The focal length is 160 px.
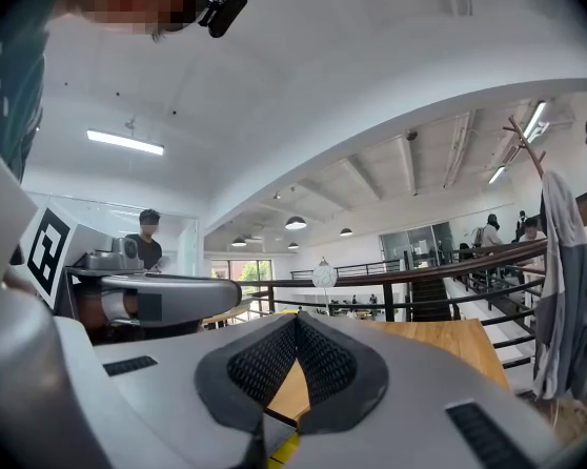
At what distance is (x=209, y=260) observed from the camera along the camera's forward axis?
19.778ft

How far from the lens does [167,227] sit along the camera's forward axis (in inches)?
126.83

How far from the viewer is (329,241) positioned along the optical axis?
6.705 metres

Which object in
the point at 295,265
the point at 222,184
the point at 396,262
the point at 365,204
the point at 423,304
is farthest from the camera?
the point at 295,265

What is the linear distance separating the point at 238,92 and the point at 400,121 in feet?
7.646

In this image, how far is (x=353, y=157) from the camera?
11.877ft

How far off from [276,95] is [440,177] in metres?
5.292

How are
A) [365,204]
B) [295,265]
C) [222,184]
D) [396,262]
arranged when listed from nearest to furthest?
1. [222,184]
2. [396,262]
3. [365,204]
4. [295,265]

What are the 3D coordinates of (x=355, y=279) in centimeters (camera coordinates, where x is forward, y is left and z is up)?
(112.4, -46.2, -33.7)

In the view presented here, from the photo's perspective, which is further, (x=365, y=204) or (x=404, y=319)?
(x=365, y=204)

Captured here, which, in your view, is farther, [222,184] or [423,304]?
[222,184]

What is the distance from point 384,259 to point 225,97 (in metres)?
6.726

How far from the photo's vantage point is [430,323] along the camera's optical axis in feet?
1.776

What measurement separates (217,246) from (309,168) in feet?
17.532

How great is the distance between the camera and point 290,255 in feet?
24.123

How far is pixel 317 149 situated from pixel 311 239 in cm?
577.3

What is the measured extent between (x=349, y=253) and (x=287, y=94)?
570.3cm

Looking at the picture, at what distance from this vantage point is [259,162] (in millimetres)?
2121

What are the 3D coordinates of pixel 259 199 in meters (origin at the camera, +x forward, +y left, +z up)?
(2.260, 0.498, 0.513)

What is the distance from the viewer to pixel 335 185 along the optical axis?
476.3cm

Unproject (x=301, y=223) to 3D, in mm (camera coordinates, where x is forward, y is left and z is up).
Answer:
(3716, -185, 259)

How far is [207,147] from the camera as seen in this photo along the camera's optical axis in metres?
2.840
